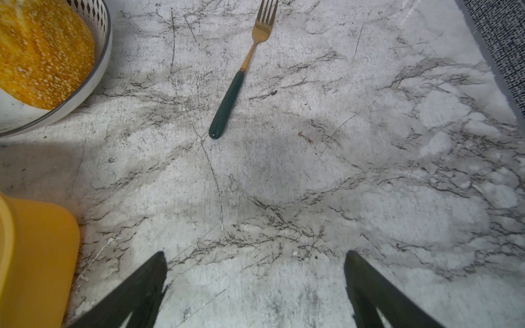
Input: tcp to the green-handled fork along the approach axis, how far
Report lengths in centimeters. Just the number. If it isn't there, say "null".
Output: 15.1
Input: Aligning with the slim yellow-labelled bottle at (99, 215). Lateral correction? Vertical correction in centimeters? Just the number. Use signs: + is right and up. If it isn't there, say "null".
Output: null
